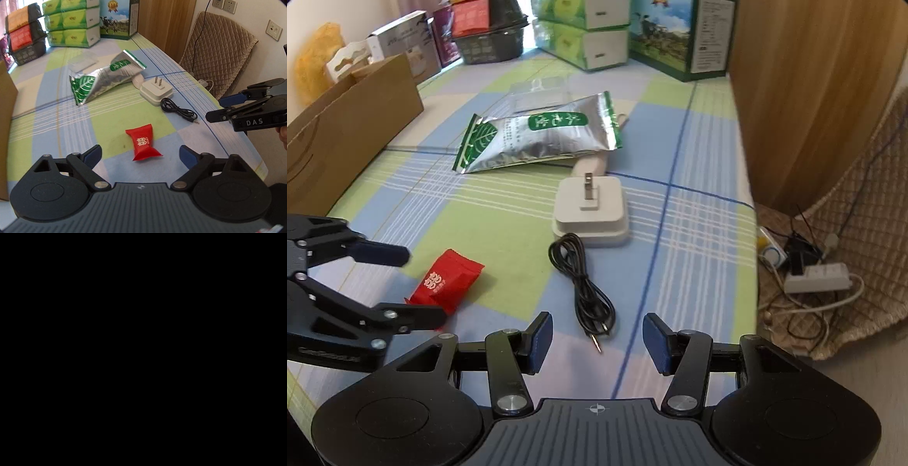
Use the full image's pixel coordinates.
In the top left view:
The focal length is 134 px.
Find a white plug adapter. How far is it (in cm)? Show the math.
Position in the image: (156, 90)
Edges: (144, 81), (165, 97)
Size in the image = sqrt((165 - 144)**2 + (97 - 81)**2) = 26 px
Real size ~ 6.0 cm
Distance from the camera = focal length * real size / size in the image = 134 * 6.0 / 26 = 30.9 cm
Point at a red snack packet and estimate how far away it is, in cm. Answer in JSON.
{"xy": [143, 142], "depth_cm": 20.8}
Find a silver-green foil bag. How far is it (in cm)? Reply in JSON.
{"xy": [105, 79], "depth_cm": 29.3}
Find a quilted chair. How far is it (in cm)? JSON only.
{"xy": [217, 53], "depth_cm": 62.7}
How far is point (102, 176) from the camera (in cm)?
19.0
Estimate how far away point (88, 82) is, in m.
0.283
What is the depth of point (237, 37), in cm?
46.5
